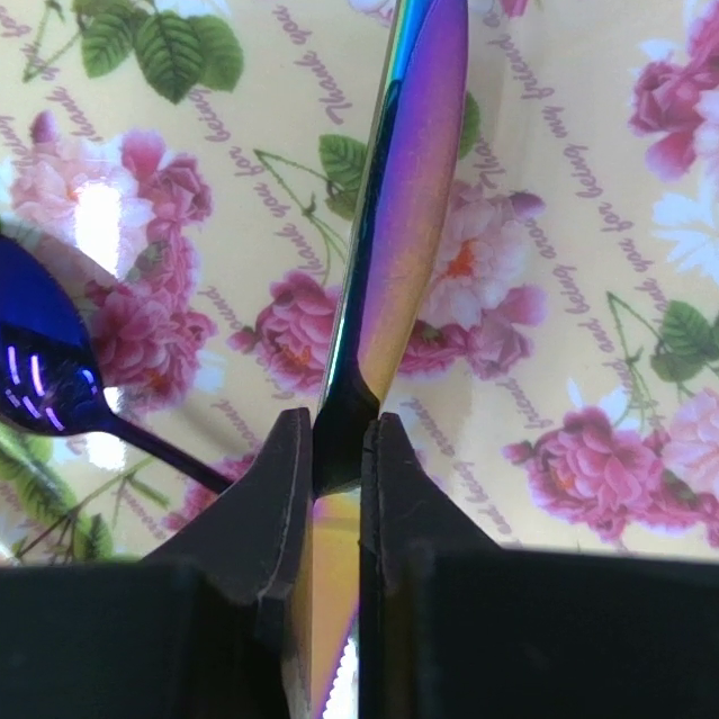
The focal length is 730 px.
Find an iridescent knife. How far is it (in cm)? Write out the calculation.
Pixel: (415, 135)
Edges: (354, 216), (439, 232)
Apparent span = √((439 - 354)² + (232 - 216)²) = 86 px
Actual span ≈ 1.7 cm
Depth = focal length · actual span / apparent span = 730 · 1.7 / 86 = 14.4 cm
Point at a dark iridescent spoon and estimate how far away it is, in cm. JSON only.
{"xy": [6, 332], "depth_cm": 15.2}
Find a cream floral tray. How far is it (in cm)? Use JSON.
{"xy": [716, 380], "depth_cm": 16.7}
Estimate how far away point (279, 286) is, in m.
0.165
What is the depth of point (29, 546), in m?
0.181
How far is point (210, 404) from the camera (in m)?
0.175
